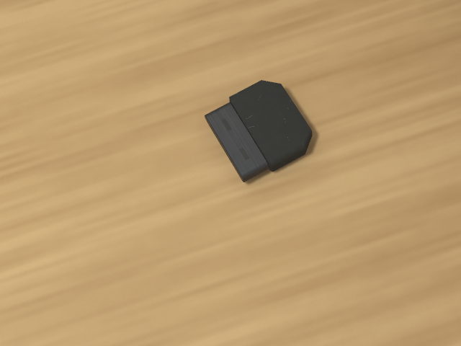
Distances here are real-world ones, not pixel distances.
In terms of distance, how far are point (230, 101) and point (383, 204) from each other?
0.072 metres

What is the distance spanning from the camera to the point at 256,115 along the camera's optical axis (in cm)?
28.5

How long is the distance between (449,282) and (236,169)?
3.50 inches

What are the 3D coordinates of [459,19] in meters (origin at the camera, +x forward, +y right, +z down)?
(0.304, 0.096, -0.064)

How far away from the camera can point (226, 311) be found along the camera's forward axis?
267 millimetres

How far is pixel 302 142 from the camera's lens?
0.279m

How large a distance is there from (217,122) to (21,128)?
8.2 cm

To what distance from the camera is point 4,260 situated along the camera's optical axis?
11.08 inches

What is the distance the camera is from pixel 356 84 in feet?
0.974

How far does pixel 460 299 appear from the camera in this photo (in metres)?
0.262

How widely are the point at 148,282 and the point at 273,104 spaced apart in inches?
3.31

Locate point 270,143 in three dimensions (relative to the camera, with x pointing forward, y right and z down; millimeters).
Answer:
(280, 15, -11)

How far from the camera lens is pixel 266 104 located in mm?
287

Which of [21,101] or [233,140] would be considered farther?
[21,101]

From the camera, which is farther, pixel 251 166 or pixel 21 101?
pixel 21 101

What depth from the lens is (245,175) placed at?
0.915 feet

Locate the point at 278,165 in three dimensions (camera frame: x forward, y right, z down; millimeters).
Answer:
(281, 18, -3)

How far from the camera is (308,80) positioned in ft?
0.982

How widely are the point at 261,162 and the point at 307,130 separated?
2.2cm

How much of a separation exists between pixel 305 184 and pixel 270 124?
0.088 feet
